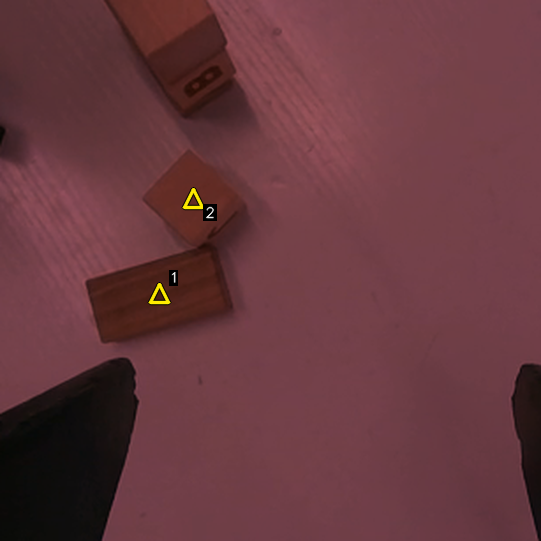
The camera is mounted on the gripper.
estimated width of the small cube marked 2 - 0.03 m
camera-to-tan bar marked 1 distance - 0.31 m
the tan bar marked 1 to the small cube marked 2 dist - 0.05 m
